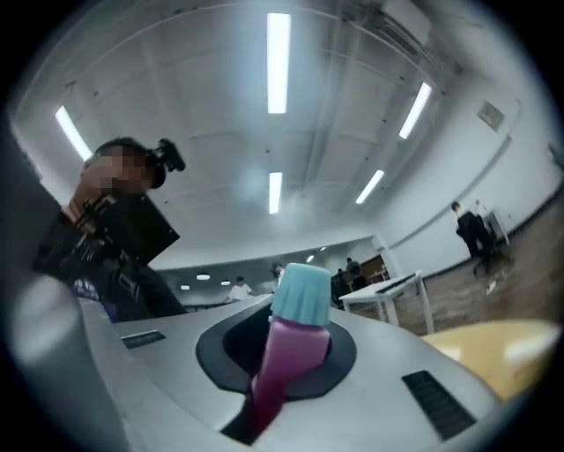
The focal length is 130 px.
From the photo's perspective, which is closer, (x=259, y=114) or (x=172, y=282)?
(x=259, y=114)

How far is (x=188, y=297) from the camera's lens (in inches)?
181.15

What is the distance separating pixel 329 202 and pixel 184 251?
5.978m

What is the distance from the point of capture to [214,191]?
3.780 meters

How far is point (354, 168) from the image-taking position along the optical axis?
3950 millimetres

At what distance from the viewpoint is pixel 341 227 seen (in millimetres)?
5508

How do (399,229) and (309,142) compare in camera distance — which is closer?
(309,142)

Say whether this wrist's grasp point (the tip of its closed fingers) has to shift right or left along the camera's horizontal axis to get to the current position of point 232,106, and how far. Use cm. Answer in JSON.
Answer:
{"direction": "left", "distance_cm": 96.7}

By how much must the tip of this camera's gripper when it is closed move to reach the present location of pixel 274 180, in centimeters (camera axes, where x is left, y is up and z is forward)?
(12.6, 111.7, 291.4)

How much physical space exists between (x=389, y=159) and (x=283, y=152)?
3.835 m

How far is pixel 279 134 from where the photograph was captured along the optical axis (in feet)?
9.304

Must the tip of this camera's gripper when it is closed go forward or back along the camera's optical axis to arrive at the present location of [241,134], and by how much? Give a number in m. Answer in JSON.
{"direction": "forward", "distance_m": 2.542}

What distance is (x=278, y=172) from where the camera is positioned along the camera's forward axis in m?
2.843

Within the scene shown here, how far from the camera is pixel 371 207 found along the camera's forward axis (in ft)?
18.366

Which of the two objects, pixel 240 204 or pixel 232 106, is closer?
pixel 232 106

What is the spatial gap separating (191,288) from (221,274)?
4.935 ft

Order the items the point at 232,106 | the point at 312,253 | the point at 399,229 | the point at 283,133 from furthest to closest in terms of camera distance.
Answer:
the point at 312,253 → the point at 399,229 → the point at 283,133 → the point at 232,106

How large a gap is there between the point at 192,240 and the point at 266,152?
14.054 feet

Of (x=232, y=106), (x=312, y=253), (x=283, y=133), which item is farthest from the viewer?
(x=312, y=253)

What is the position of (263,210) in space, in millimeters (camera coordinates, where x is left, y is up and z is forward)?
(609, 579, 4937)

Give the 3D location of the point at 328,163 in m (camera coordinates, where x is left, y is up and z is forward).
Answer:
(-1.456, 1.884, 3.690)

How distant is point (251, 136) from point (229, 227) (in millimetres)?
3343

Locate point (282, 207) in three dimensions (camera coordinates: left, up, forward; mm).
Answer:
(-85, 684, 4991)

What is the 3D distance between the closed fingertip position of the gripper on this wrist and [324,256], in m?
6.564

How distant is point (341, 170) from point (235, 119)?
3.434m

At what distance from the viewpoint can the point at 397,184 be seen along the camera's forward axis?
13.445 feet

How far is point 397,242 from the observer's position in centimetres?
437.2
